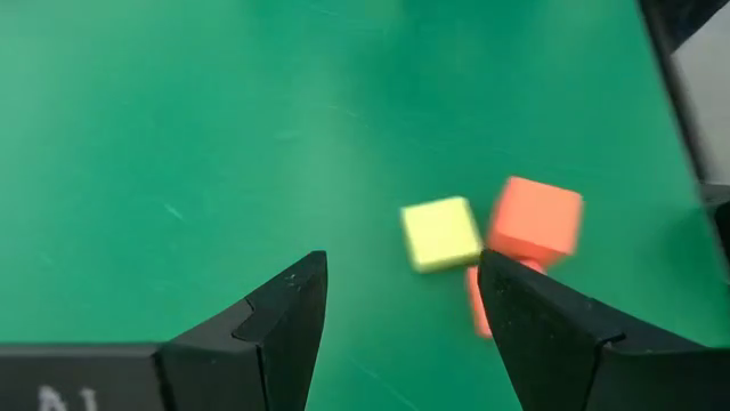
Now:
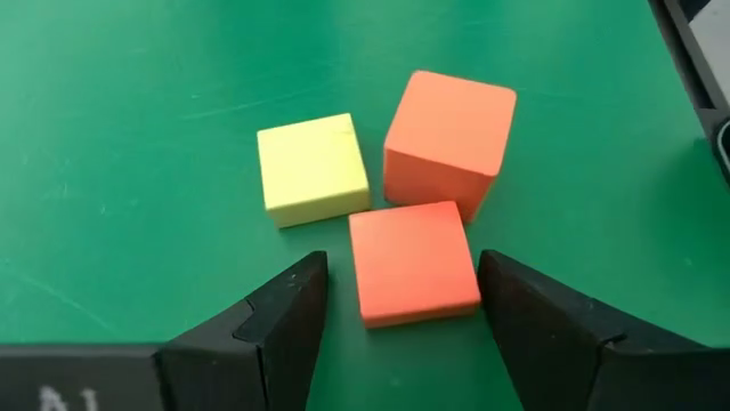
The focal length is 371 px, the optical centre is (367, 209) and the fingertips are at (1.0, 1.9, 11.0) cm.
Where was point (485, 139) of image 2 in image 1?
[559, 227]
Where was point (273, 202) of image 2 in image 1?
[422, 258]
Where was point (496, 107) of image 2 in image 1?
[567, 206]
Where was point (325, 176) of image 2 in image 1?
[452, 242]
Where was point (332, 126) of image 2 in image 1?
[453, 206]
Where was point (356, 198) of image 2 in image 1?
[472, 257]
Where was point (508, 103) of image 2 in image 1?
[575, 203]
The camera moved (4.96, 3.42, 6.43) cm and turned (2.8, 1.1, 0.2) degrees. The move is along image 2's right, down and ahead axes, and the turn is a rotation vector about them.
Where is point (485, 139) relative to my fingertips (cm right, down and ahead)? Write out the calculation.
Same point in image 1: (559, 227)
Lens distortion: small
Corrected for the turn = (559, 227) rotated by (-2.8, -1.1, -0.2) degrees = (551, 244)
Shift in y = 244 - 139 = 105 px
Pixels from centre = 244 - 209 = 35 px
Depth = (focal length × move down - pixels from centre × move ahead) / shift = (371 × 3.42 - 35 × 6.43) / 105 = (1268.82 - 225.05) / 105 = 1043.77 / 105 = 9.9 cm
Right of the camera = (x - centre x) × depth / focal length = (485 - 367) × 9.9 / 371 = 3.1 cm
Down from the camera = (y - centre y) × depth / focal length = (139 - 209) × 9.9 / 371 = -1.9 cm
From the fingertips = (right, down, depth) - fingertips = (3.1, -1.9, 9.9) - (1.0, 1.9, 11.0) = (2.1, -3.8, -1.1) cm
Between the fingers? no
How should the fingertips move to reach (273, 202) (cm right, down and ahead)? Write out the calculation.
Same point in image 1: (422, 258)
Lens distortion: small
Corrected for the turn = (422, 258) rotated by (-2.8, -1.1, -0.2) degrees = (415, 276)
Shift in x = 415 - 273 = 142 px
Pixels from centre = 415 - 367 = 48 px
Depth = (focal length × move right - pixels from centre × move ahead) / shift = (371 × 4.96 - 48 × 6.43) / 142 = (1840.16 - 308.64) / 142 = 1531.52 / 142 = 10.8 cm
Right of the camera = (x - centre x) × depth / focal length = (273 - 367) × 10.8 / 371 = -2.7 cm
Down from the camera = (y - centre y) × depth / focal length = (202 - 209) × 10.8 / 371 = -0.2 cm
From the fingertips = (right, down, depth) - fingertips = (-2.7, -0.2, 10.8) - (1.0, 1.9, 11.0) = (-3.7, -2.1, -0.2) cm
Between the fingers? no
